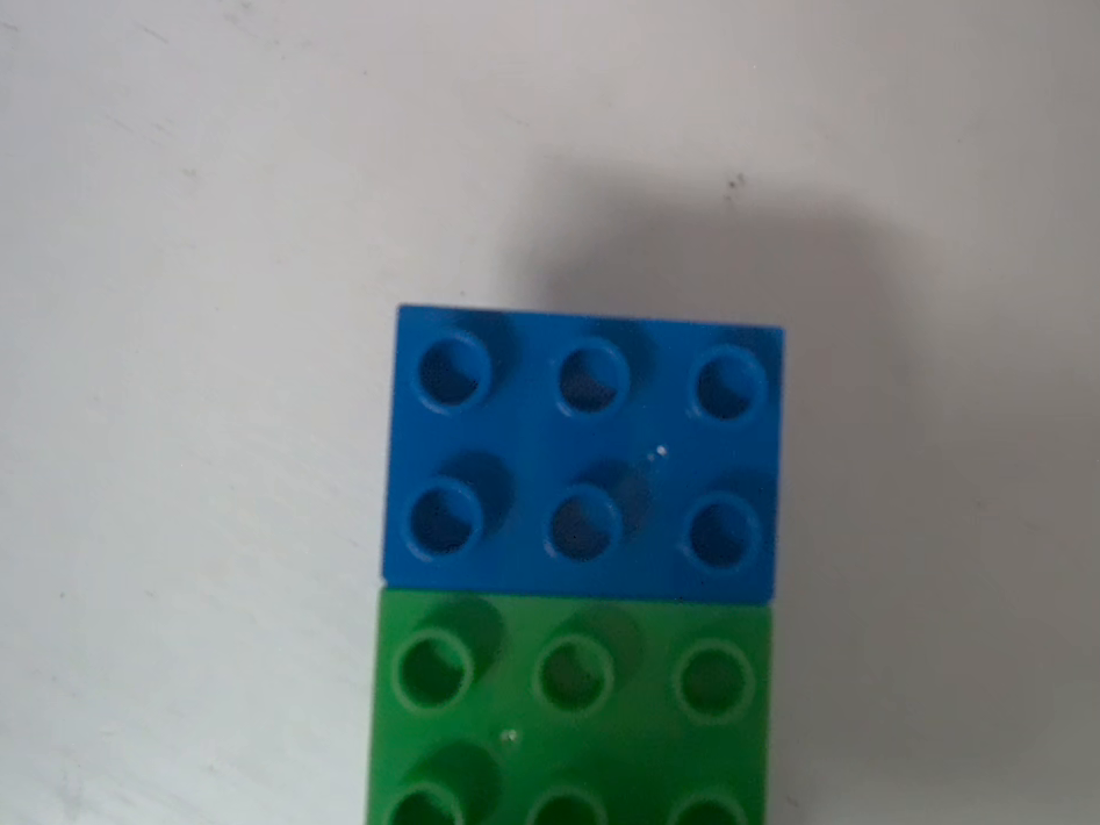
[INFO] the blue brick @ <581, 435> real-world length: 4 cm
[INFO] distance between the blue brick @ <581, 435> and the green brick @ <574, 721>: 3 cm
